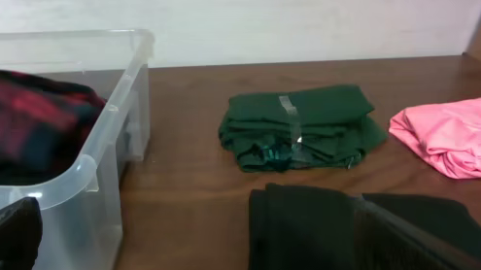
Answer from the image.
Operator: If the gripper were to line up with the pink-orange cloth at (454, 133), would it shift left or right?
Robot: Right.
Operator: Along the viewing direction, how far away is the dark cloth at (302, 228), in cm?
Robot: 25.9 centimeters.
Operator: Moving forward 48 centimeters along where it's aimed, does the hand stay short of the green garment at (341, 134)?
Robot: No.
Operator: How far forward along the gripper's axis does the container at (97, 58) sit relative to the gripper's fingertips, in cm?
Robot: 31.2 centimeters.
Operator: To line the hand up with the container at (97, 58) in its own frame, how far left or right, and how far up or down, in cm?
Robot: Left: 12.4 centimeters / down: 3.5 centimeters.
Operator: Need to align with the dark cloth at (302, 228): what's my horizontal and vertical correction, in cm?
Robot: Right: 8.8 centimeters / down: 12.6 centimeters.
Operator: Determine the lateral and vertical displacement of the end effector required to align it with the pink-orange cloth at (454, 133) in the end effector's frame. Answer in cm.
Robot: Right: 27.9 centimeters / down: 9.3 centimeters.
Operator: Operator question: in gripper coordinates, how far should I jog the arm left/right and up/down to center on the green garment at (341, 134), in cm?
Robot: Right: 16.1 centimeters / down: 10.0 centimeters.
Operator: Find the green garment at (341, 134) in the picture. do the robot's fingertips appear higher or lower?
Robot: Lower.
